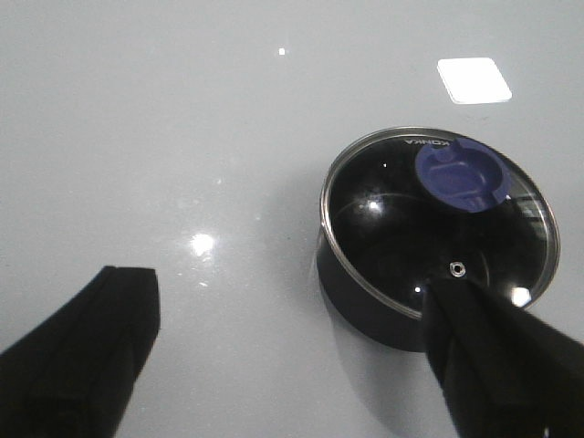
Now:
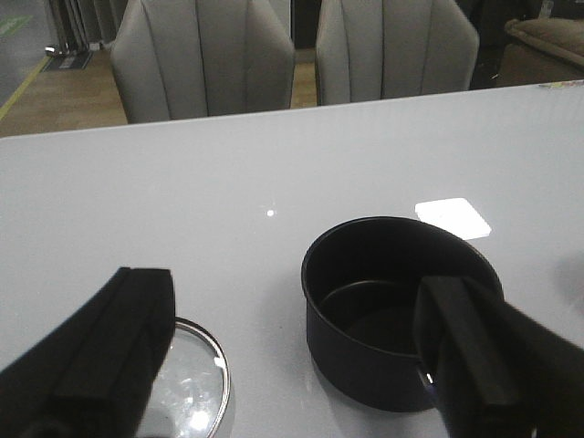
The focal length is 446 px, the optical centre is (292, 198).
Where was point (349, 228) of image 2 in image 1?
[381, 142]
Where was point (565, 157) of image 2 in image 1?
out of view
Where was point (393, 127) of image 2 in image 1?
out of view
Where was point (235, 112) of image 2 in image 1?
out of view
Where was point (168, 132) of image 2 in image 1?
out of view
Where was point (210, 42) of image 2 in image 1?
out of view
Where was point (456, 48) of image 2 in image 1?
out of view
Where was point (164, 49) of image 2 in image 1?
out of view
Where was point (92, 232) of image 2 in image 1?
[80, 92]
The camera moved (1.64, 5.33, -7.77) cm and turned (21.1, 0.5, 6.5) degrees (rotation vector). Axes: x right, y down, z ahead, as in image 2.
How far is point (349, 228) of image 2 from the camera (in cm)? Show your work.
Same point in image 1: (381, 142)
Lens distortion: small
Corrected for the turn = (381, 142) rotated by (-21.1, -0.5, -6.5) degrees = (381, 298)
Parallax in y = 298 − 228 = 70 px
Pixels from centre = 298 − 198 = 100 px
Depth = (focal length × move down − pixels from centre × move ahead) ÷ parallax = (446 × 5.33 − 100 × (-7.77)) ÷ 70 = (2377.18 − (-777)) ÷ 70 = 3154.18 ÷ 70 = 45.1 cm
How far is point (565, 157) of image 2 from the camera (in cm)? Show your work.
Same point in image 1: out of view, so can't triangulate
Estimated depth ≈ 73.0 cm
